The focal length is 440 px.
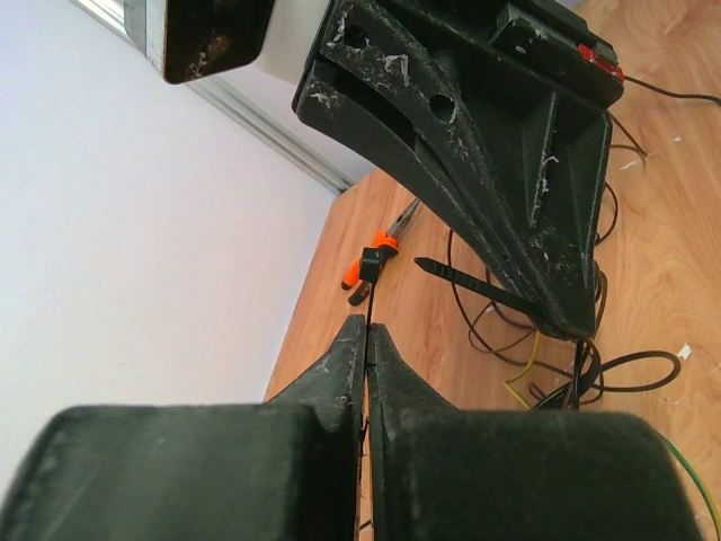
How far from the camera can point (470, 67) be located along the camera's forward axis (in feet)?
0.46

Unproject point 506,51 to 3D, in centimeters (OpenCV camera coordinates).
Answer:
(4.4, -7.1, 13.9)

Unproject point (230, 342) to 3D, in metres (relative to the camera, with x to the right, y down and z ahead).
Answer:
(-0.205, 0.101, 0.659)

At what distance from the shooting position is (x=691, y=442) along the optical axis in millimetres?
209

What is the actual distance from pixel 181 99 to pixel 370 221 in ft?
1.33

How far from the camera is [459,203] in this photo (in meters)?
0.14

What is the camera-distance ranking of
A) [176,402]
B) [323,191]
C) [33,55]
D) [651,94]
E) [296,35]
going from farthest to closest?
1. [323,191]
2. [33,55]
3. [176,402]
4. [651,94]
5. [296,35]

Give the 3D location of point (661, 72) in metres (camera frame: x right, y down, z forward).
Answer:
(0.236, -0.162, 0.348)

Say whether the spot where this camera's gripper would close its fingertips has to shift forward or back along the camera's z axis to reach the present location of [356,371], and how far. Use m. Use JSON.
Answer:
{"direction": "back", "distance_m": 0.052}

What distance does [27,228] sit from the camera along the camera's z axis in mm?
549

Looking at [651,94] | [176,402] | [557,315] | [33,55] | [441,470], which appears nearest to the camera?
[441,470]

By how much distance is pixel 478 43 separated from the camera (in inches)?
5.31

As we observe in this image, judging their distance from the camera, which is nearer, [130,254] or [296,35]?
[296,35]

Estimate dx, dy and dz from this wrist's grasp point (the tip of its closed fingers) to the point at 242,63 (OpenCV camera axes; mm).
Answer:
(-46, -97, 14)

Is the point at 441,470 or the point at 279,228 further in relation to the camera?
the point at 279,228

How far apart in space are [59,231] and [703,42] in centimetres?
71.1

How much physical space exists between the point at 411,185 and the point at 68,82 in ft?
2.36

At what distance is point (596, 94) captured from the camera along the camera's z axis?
5.84 inches

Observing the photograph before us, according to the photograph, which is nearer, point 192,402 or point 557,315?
point 557,315

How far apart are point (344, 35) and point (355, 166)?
76.7 cm

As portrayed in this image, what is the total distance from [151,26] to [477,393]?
29.7 centimetres

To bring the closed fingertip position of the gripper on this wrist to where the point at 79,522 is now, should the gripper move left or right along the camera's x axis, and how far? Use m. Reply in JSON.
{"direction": "left", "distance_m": 0.019}

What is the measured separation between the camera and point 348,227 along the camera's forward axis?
725mm

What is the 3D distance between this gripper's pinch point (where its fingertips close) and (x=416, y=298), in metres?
0.32

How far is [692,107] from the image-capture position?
308mm

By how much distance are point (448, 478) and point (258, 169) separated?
82.6 cm

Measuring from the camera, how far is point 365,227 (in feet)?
2.19
